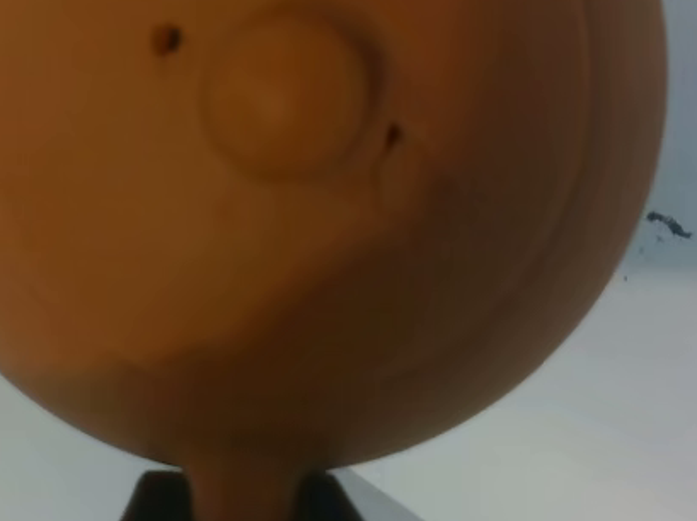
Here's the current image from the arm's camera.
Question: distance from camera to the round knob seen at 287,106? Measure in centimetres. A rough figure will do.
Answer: 9 centimetres

